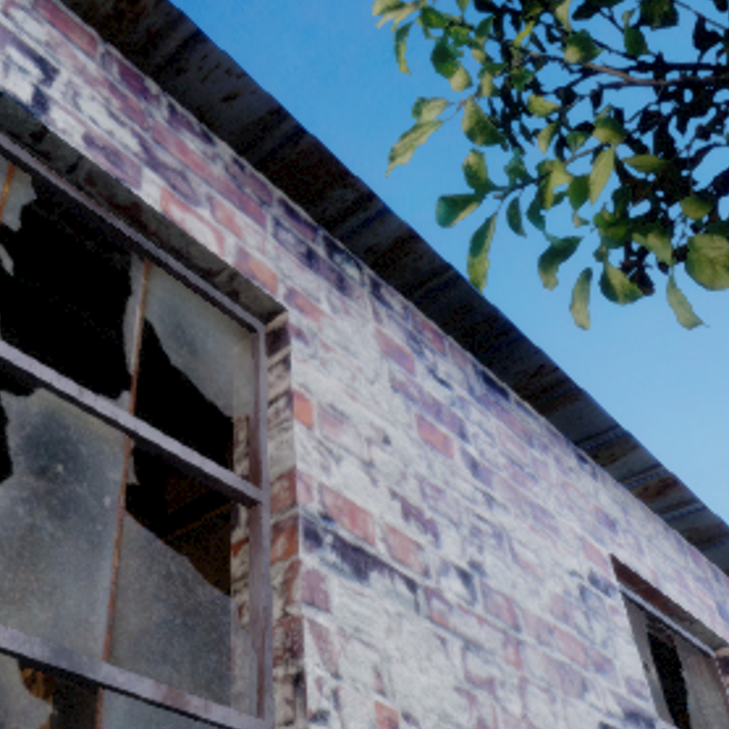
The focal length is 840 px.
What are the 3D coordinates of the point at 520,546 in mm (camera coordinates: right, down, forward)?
(671, 837, 3938)

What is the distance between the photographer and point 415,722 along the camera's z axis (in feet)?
8.57

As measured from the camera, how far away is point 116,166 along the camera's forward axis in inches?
109

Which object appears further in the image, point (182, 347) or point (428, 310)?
point (428, 310)

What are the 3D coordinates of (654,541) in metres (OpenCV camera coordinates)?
(1.77, 1.15, 5.68)

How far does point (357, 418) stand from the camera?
3.28 metres

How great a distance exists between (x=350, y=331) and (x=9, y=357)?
5.65ft

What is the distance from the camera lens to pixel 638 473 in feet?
18.5

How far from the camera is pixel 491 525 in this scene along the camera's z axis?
3.80 metres

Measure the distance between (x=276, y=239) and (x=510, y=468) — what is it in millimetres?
1693

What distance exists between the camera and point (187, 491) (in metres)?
4.76

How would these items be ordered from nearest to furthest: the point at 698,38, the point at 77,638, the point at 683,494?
1. the point at 698,38
2. the point at 77,638
3. the point at 683,494

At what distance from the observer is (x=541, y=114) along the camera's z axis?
2.68 metres

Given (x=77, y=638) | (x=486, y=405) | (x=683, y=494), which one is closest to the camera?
(x=486, y=405)

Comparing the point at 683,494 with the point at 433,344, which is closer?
the point at 433,344

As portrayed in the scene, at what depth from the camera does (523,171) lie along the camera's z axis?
8.83 ft

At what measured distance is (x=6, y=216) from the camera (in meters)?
3.32

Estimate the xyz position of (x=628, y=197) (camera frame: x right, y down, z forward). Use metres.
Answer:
(0.76, -0.49, 2.79)

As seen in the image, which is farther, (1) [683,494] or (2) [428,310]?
(1) [683,494]

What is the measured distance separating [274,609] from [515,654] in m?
1.29

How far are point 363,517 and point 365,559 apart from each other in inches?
6.7

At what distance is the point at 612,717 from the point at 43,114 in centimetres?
337

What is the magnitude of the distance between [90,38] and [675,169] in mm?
2178
